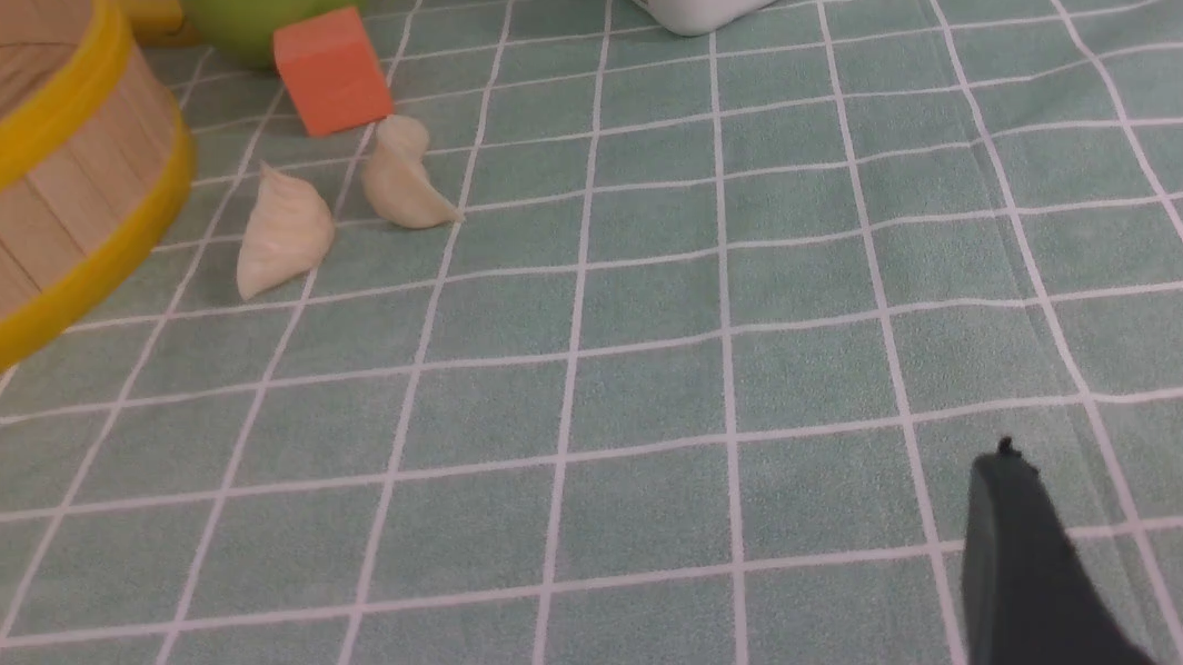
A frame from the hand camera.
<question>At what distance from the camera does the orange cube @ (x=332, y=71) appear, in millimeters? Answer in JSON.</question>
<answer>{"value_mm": 402}</answer>
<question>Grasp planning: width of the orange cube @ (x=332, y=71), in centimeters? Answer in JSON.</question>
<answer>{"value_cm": 3.7}</answer>
